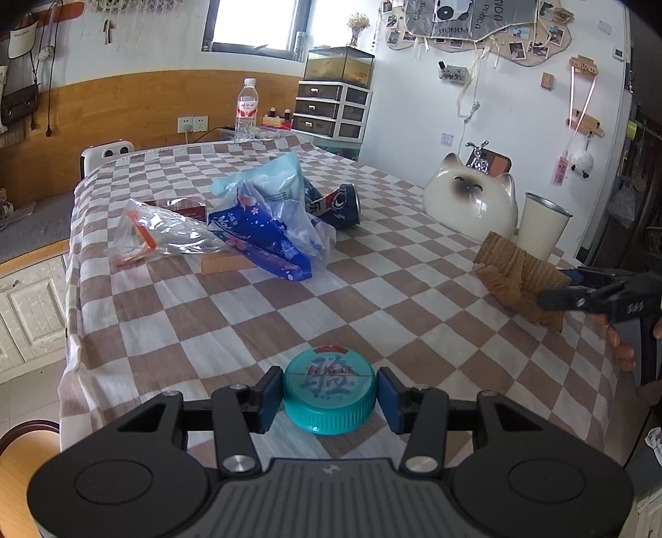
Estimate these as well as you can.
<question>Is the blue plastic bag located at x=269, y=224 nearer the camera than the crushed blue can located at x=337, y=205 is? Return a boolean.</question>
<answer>true</answer>
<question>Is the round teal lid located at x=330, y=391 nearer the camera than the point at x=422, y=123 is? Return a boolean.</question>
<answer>true</answer>
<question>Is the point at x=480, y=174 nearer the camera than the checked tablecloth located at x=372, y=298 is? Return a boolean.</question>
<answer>false</answer>
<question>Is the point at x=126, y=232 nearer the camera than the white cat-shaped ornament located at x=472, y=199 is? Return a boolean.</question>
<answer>true</answer>
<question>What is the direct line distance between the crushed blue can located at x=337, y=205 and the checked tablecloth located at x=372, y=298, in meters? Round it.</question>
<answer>about 0.14 meters</answer>
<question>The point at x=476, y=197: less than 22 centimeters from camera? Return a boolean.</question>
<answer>false</answer>
